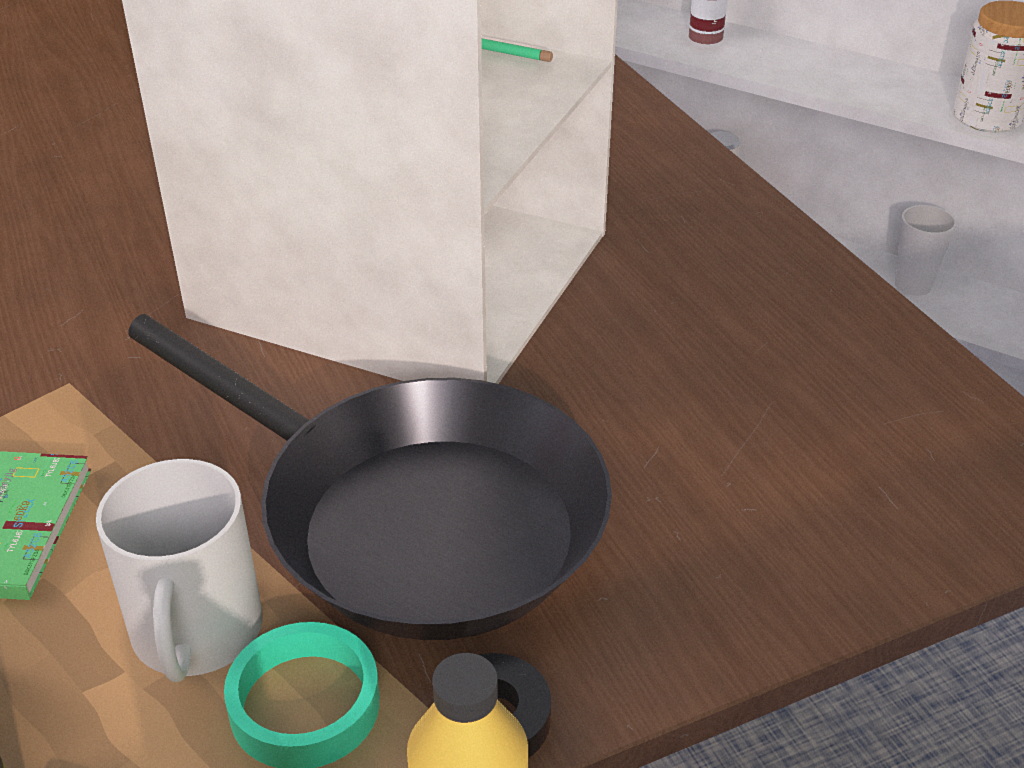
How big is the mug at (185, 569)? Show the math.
Actual span: about 13.7 cm
Edges: (154, 463), (215, 669)
Span in the image = sqrt((215 - 154)^2 + (669 - 463)^2) = 215 px
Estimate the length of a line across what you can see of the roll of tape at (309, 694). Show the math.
Actual span: about 9.1 cm
Edges: (226, 705), (378, 686)
Span in the image = sqrt((378 - 226)^2 + (705 - 686)^2) = 153 px
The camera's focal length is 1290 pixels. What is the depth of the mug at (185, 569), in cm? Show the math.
Depth = focal length * actual span / span in the image = 1290 * 13.7 / 215 = 82.2 cm
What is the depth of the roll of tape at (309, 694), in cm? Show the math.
Depth = focal length * actual span / span in the image = 1290 * 9.1 / 153 = 76.7 cm
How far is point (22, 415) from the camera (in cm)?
101.3
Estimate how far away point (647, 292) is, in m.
1.14
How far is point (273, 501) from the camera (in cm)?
88.6
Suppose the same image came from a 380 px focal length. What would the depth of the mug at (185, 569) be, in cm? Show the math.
Depth = focal length * actual span / span in the image = 380 * 13.7 / 215 = 24.2 cm
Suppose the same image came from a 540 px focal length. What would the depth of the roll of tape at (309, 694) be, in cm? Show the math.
Depth = focal length * actual span / span in the image = 540 * 9.1 / 153 = 32.1 cm
